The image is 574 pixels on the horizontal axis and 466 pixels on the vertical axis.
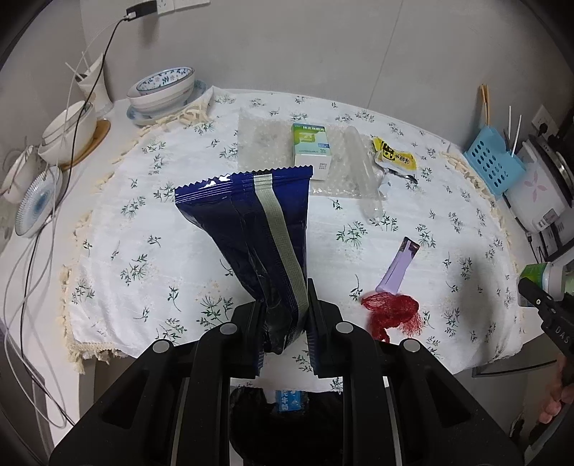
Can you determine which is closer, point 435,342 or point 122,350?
point 122,350

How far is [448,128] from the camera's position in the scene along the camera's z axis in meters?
0.420

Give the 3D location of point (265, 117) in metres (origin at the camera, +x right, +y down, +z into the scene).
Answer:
(-0.038, -0.231, 0.386)

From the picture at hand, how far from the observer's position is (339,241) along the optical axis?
273 mm

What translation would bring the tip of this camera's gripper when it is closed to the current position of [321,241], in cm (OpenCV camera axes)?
(4.6, -2.8, 14.0)

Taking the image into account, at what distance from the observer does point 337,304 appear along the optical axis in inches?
9.24

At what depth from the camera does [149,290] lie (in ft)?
0.718

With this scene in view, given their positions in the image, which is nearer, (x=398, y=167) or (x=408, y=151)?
(x=398, y=167)

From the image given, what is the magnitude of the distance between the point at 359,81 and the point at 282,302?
50.6 centimetres

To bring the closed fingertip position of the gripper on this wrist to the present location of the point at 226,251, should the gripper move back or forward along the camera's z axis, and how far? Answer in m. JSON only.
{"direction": "back", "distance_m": 0.041}

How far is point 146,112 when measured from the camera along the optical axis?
325mm

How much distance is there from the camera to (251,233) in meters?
0.083

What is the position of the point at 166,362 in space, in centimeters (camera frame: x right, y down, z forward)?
(-3.9, 4.2, 5.7)

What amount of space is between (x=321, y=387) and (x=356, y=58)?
0.570m

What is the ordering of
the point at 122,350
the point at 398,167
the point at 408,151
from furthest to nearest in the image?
the point at 408,151, the point at 398,167, the point at 122,350

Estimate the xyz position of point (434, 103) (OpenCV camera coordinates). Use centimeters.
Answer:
(36.9, -32.5, 37.7)

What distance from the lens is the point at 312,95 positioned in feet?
1.445

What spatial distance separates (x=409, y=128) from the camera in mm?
437

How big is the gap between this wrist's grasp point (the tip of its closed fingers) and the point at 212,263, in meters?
0.142

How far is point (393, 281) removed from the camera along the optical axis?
9.84 inches

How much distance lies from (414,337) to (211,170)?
365mm

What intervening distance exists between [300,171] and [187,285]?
20.8 centimetres

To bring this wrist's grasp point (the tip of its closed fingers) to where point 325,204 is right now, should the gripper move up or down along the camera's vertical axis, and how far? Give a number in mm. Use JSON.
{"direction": "up", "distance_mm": 78}

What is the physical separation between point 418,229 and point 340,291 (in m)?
0.167

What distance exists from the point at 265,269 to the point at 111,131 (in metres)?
0.562

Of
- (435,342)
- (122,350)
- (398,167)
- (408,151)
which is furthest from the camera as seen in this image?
(408,151)

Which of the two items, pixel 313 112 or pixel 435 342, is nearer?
pixel 435 342
